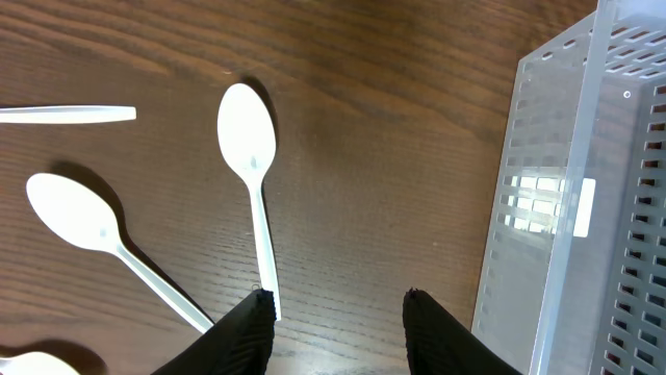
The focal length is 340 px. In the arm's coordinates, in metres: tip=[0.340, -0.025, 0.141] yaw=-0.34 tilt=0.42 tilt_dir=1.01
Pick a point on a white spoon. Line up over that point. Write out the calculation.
White spoon: pixel (75, 213)
Going straight down, the gripper lands at: (314, 224)
Error right in the picture ≈ -0.161 m
Error up in the picture ≈ 0.010 m
Picture right, in the arm's axes = (cos(yaw), sin(yaw)) = (cos(-0.34), sin(-0.34)) = (0.943, -0.333)
Picture up, in the arm's axes = (-sin(yaw), cos(yaw)) = (0.333, 0.943)
Move = error right × picture right + error up × picture up = -0.161 × (0.943, -0.333) + 0.010 × (0.333, 0.943) = (-0.148, 0.063) m
Goal = tip + move = (0.340, -0.025) + (-0.148, 0.063) = (0.192, 0.038) m
Length of the move = √((-0.148)² + 0.063²) = 0.161 m
Lined up before moving (within 0.02 m)? 0.161 ≥ 0.02, so no
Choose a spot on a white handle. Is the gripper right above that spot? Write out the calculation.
White handle: pixel (54, 114)
Going straight down, the gripper lands at: (314, 224)
Error right in the picture ≈ -0.175 m
Error up in the picture ≈ 0.076 m
Picture right, in the arm's axes = (cos(yaw), sin(yaw)) = (cos(-0.34), sin(-0.34)) = (0.943, -0.333)
Picture up, in the arm's axes = (-sin(yaw), cos(yaw)) = (0.333, 0.943)
Move = error right × picture right + error up × picture up = -0.175 × (0.943, -0.333) + 0.076 × (0.333, 0.943) = (-0.140, 0.130) m
Goal = tip + move = (0.340, -0.025) + (-0.140, 0.130) = (0.200, 0.105) m
Length of the move = √((-0.140)² + 0.130²) = 0.191 m
Lined up (within 0.02 m)? 0.191 ≥ 0.02, so no
